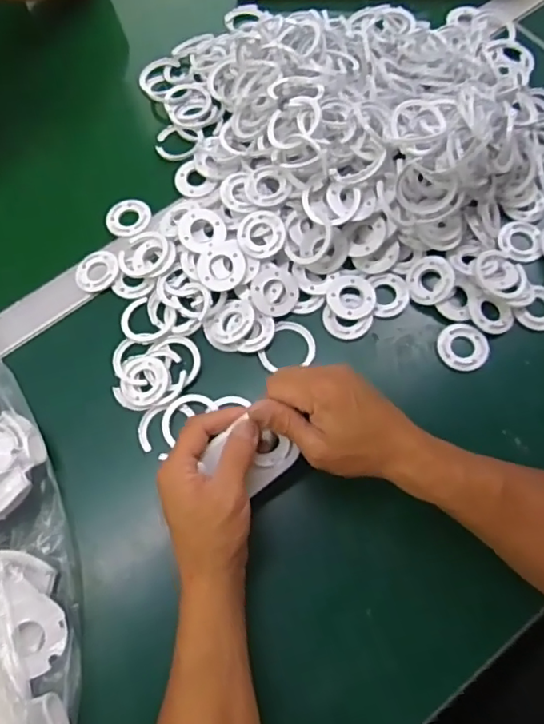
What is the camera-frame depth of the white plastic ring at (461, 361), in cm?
50.1
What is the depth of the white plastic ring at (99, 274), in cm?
53.7
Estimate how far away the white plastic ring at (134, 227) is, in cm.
56.2
